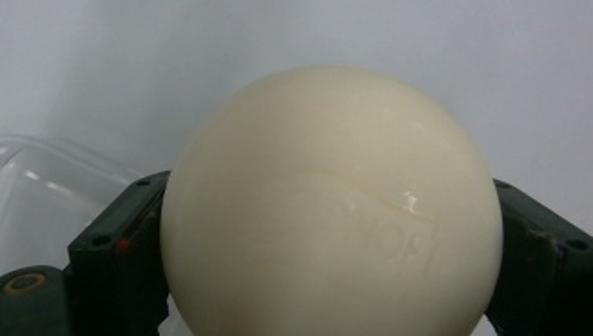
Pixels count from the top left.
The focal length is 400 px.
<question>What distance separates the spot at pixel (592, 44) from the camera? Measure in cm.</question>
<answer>Looks like 13.4cm.</answer>
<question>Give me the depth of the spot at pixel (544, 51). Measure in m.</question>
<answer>The depth is 0.135m.</answer>
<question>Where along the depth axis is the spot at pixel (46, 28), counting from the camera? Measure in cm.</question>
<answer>About 13.8cm.</answer>
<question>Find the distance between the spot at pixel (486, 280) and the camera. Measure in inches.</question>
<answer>2.9in or so.</answer>
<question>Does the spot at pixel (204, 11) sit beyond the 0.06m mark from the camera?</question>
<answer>yes</answer>
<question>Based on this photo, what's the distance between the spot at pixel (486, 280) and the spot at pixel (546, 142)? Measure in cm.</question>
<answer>The distance is about 8.3cm.</answer>
